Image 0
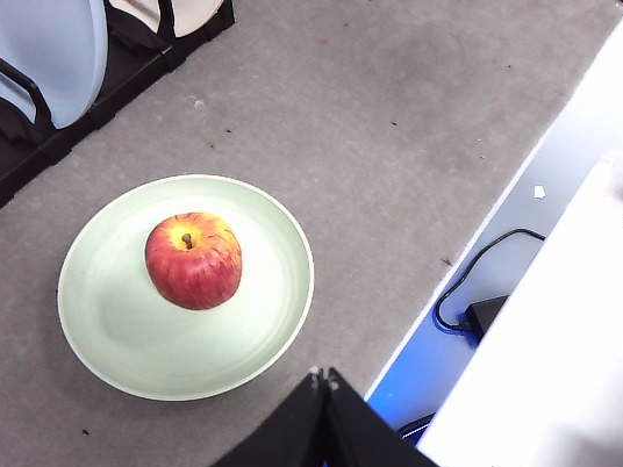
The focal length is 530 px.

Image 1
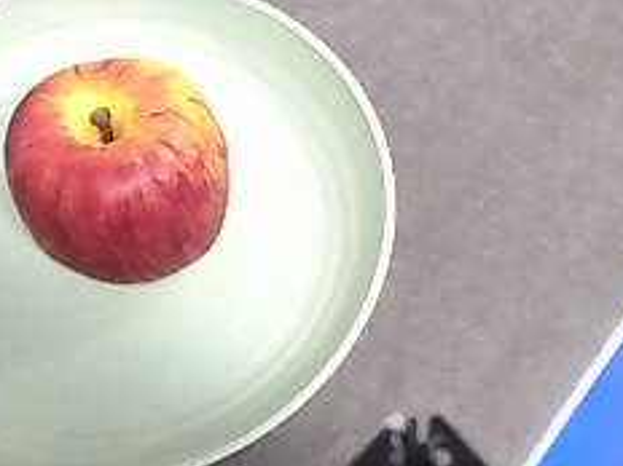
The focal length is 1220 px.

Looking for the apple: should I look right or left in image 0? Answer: Left
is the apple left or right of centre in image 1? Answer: Left
